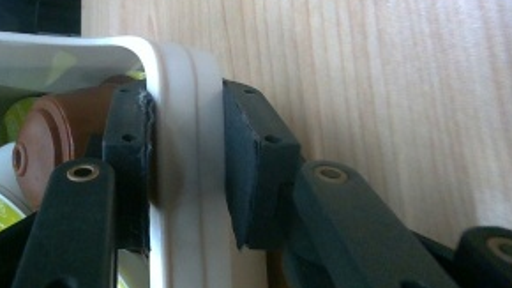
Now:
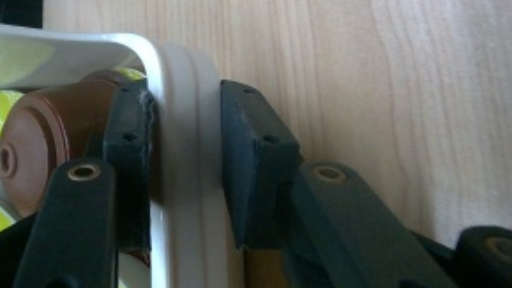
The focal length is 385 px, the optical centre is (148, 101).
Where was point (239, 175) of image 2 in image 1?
on the gripper
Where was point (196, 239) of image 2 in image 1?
moved
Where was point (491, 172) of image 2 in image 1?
out of view
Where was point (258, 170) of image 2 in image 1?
on the gripper
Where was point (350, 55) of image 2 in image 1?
out of view
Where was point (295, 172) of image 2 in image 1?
on the gripper
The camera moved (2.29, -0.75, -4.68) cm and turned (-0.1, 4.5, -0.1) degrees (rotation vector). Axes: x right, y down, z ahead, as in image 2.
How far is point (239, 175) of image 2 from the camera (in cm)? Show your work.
Match in image 1: it moves with the camera, so can't triangulate
Estimated depth ~ 8.0 cm
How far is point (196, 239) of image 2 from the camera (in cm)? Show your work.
Match in image 1: it moved, so can't triangulate
Estimated depth ~ 8.5 cm
